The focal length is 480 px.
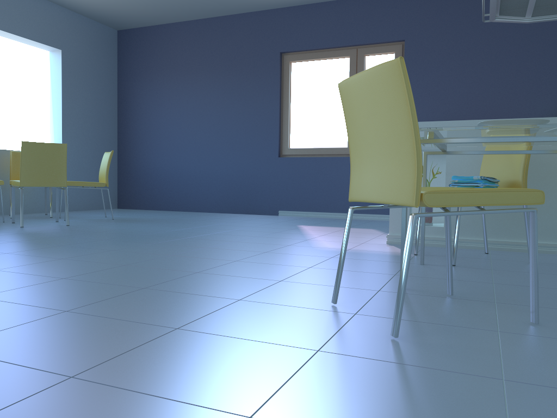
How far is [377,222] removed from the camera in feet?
16.5

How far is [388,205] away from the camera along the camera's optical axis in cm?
155

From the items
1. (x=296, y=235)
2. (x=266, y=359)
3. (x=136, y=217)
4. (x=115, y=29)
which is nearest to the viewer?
(x=266, y=359)

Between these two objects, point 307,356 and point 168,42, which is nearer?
point 307,356

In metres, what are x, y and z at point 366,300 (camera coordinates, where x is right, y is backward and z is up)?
(0.29, -1.61, -0.31)

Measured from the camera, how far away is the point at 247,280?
192 cm

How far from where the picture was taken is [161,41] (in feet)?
21.2

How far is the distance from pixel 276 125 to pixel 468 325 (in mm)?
4762

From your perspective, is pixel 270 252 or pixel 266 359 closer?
pixel 266 359

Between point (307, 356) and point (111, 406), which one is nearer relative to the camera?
point (111, 406)

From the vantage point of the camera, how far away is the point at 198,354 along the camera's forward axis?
1080mm

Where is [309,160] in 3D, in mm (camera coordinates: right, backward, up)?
(365, -5729, 578)

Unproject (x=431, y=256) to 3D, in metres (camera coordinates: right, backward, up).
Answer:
(0.84, -2.66, -0.26)

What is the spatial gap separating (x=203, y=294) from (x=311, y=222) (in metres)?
3.36

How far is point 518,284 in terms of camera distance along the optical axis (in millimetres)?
1914

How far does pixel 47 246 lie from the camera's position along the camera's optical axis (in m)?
2.79

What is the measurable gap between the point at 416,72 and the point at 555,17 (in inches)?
77.5

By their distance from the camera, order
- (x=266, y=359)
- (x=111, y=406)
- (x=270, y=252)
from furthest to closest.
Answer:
(x=270, y=252), (x=266, y=359), (x=111, y=406)

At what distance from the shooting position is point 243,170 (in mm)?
6070

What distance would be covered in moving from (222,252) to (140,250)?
1.56 ft

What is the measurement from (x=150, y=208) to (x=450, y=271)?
5.51 meters

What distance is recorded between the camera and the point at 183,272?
6.73ft

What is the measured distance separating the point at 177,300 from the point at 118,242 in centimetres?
163
